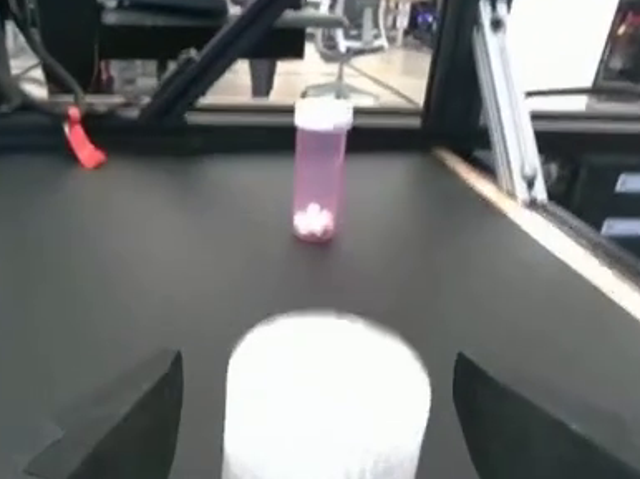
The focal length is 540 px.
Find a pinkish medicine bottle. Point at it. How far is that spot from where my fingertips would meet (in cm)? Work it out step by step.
Where the fingertips would meet: pixel (321, 372), depth ~ 11.0 cm
Pinkish medicine bottle: pixel (324, 113), depth ~ 24.3 cm
Ahead = object depth - fingertip depth = 24.3 - 11.0 = 13.3 cm
Right of the fingertips ~ 1.4 cm
Down from the fingertips ~ -9.4 cm
Distance = sqrt(ahead**2 + right**2 + down**2) = sqrt(13.3**2 + 1.4**2 + (-9.4)**2) = 16.3 cm
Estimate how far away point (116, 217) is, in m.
0.280
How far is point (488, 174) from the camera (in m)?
0.363
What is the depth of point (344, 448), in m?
0.075
